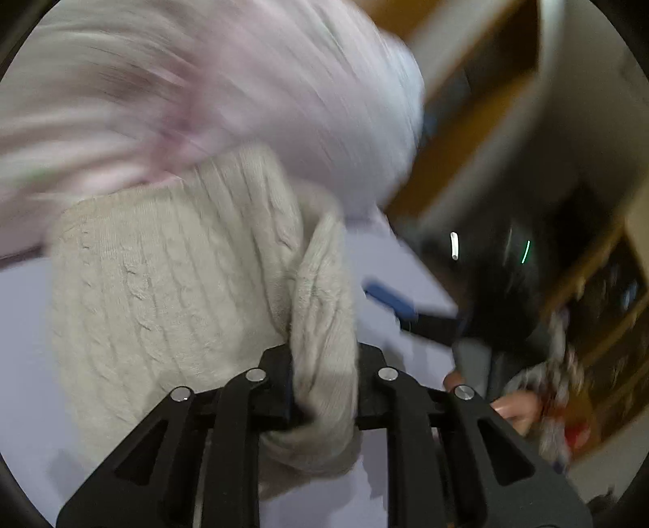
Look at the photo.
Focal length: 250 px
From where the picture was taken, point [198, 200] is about 14.7 cm away.
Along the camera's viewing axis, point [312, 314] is 9.1 cm out.
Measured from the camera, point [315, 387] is 7.6 cm away.
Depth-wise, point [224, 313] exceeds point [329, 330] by 4.2 cm.
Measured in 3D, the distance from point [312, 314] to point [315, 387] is 2.7 cm.
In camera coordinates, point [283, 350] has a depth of 9.3 cm.
